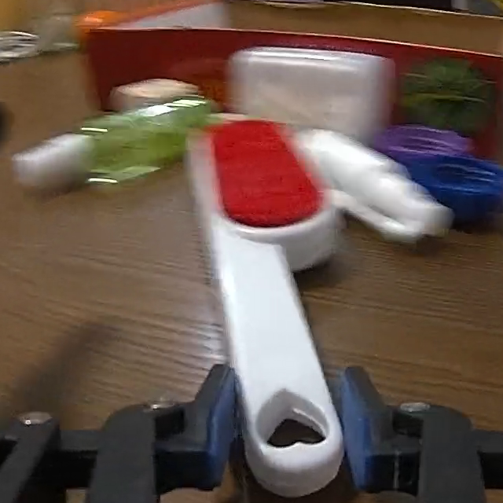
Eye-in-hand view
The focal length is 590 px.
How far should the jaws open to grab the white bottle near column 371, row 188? 3.4 centimetres.
